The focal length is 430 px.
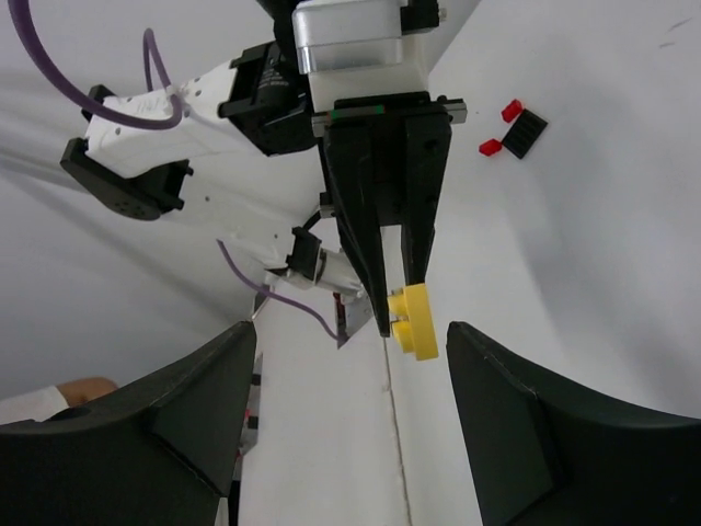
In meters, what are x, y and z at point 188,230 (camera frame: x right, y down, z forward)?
(-0.429, -0.095, 1.087)

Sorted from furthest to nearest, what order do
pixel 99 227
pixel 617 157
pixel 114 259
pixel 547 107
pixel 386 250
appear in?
pixel 114 259, pixel 99 227, pixel 386 250, pixel 547 107, pixel 617 157

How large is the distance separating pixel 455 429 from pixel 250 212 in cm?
38.3

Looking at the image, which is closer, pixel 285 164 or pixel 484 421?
pixel 484 421

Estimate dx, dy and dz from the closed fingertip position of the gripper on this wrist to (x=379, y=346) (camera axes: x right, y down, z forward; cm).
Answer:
(3.4, 9.4, 49.0)

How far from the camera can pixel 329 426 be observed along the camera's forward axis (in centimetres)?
70.8

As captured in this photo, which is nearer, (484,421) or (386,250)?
(484,421)

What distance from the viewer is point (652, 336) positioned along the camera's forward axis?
321 millimetres

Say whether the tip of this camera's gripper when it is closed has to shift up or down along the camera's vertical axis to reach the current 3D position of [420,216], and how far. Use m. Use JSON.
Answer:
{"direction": "up", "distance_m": 0.050}

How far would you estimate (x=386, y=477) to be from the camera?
0.542 meters

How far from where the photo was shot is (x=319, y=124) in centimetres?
21.9

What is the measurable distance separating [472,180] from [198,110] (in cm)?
35.2

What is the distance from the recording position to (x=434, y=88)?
71.7 cm

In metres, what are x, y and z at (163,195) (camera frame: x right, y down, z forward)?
(-0.220, -0.082, 0.485)

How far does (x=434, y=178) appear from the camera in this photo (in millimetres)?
226

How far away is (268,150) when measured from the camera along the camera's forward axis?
346 millimetres

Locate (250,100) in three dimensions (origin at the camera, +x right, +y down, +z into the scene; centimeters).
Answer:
(-7.9, -12.2, 31.2)

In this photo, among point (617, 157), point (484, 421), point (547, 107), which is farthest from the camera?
point (547, 107)

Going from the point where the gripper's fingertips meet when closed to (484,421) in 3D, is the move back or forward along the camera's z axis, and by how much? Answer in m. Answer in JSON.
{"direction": "back", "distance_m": 0.040}

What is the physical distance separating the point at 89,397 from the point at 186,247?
1.846 ft

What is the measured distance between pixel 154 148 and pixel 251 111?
0.132 meters

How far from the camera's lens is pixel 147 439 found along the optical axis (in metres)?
0.071

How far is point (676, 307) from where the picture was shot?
31.2cm

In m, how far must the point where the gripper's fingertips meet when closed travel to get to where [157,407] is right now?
0.080

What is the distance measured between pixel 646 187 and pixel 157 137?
16.43 inches

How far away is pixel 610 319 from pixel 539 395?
0.321 metres

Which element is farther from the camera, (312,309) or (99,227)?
(99,227)
